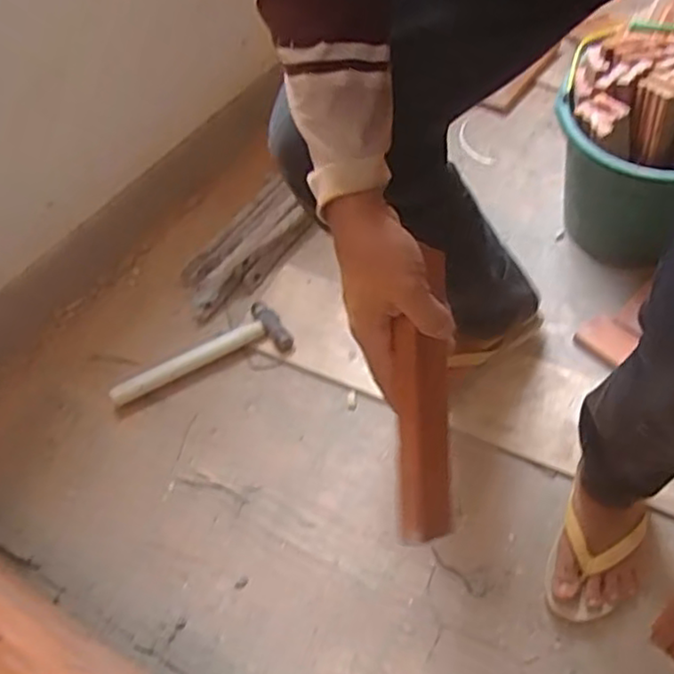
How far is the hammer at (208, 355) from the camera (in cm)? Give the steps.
Edges: (108, 394), (290, 334)
Physical size across the view ~ 27.7 cm
Apparent size = sqrt((290 - 108)**2 + (394 - 334)**2) = 192 px
Focal length ~ 670 px
Depth = focal length * physical size / apparent size = 670 * 27.7 / 192 = 96.7 cm
